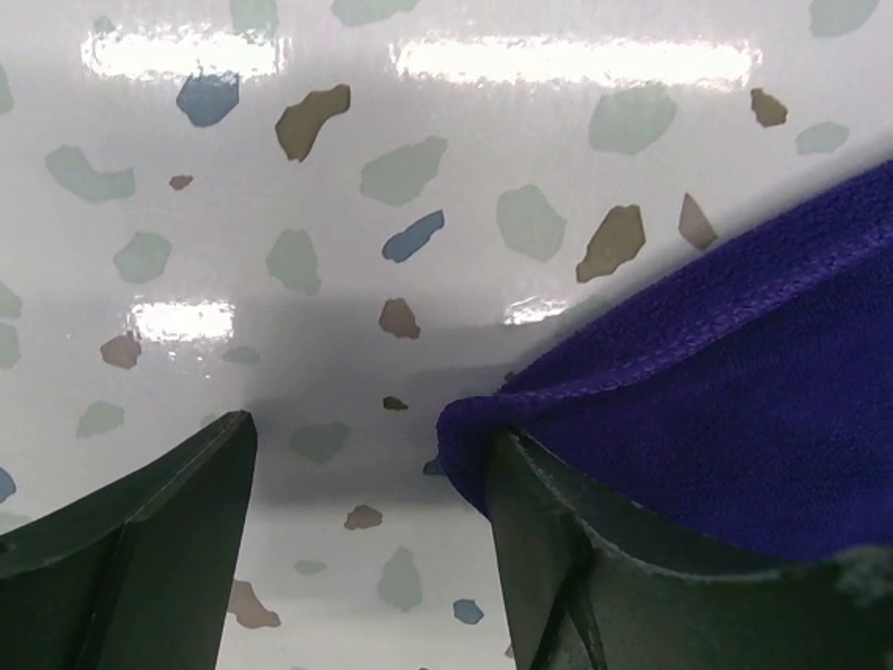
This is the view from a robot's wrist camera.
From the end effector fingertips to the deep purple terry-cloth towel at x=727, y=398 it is 8.8 centimetres.
